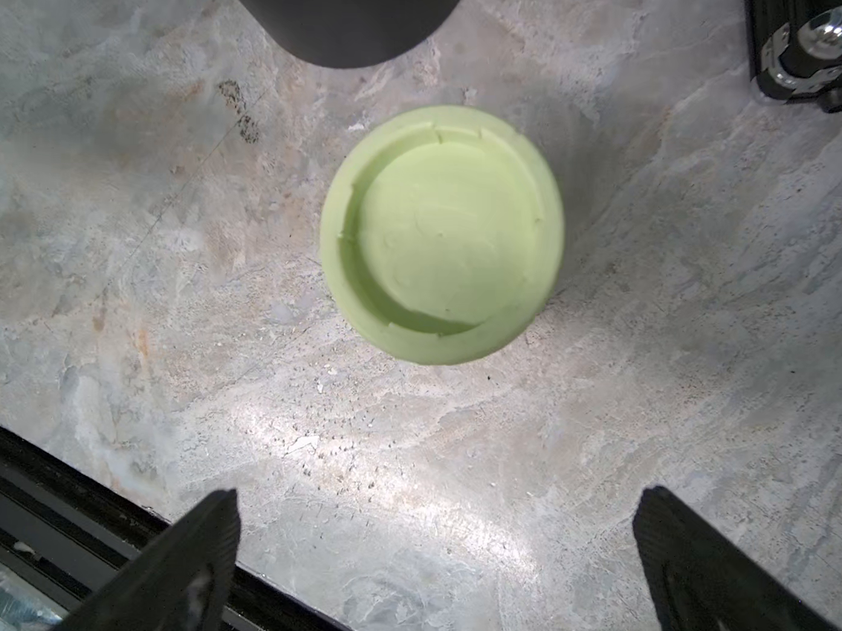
Advance the TCP 10 cm along its approach direction: would it remain short of the pale yellow-green lid? No
How far should the fingers shift up or down, in the wrist frame, to be in line with the pale yellow-green lid? Up by 4.5 cm
